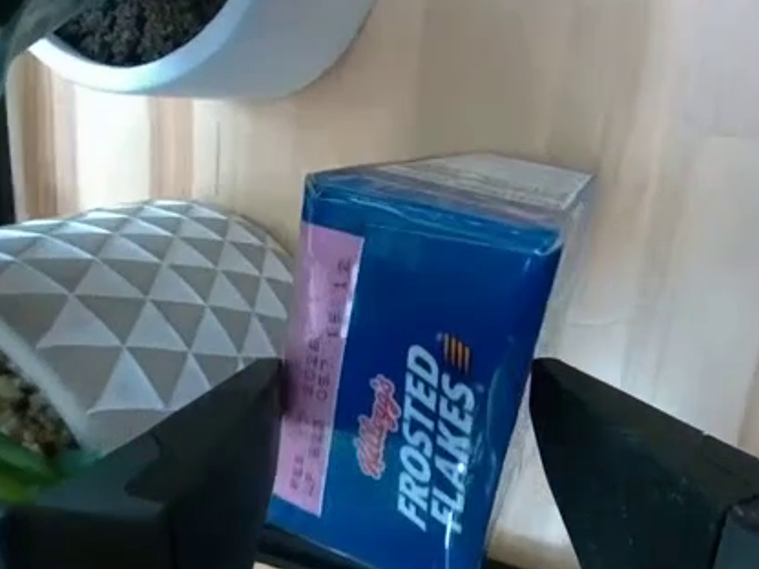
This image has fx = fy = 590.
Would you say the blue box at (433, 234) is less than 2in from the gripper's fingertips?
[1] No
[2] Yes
2

